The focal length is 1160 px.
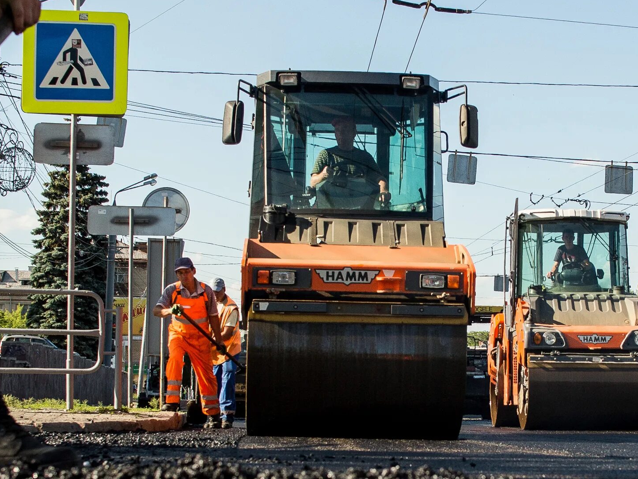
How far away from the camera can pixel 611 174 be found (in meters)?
31.4

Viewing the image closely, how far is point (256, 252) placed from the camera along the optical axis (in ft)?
26.3

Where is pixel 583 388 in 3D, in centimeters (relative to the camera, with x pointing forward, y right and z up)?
(1295, 291, -164)

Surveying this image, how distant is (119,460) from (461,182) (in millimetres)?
16500

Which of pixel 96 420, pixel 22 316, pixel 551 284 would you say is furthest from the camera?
pixel 22 316

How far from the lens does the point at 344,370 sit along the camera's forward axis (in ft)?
25.8

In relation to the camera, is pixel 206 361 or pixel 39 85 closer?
pixel 39 85

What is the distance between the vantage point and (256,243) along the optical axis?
815 centimetres

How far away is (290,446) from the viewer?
6121mm

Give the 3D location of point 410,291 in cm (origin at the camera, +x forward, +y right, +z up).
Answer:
(785, 61, -35)

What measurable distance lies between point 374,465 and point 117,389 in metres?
5.80

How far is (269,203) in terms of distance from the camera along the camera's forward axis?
9.12 m

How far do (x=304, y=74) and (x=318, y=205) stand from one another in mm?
1106

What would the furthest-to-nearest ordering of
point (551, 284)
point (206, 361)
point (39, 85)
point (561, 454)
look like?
point (551, 284) → point (206, 361) → point (39, 85) → point (561, 454)

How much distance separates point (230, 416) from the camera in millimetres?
12003

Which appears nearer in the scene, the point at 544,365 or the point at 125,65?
the point at 125,65

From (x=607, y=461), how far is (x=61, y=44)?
569 centimetres

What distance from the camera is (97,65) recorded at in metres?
8.98

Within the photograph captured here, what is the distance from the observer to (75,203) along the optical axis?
9.48 meters

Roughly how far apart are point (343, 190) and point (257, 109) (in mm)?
1006

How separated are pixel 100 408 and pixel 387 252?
3351 millimetres

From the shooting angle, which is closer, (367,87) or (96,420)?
(96,420)

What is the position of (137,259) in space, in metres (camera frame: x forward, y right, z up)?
(61.93, -9.72, -1.07)
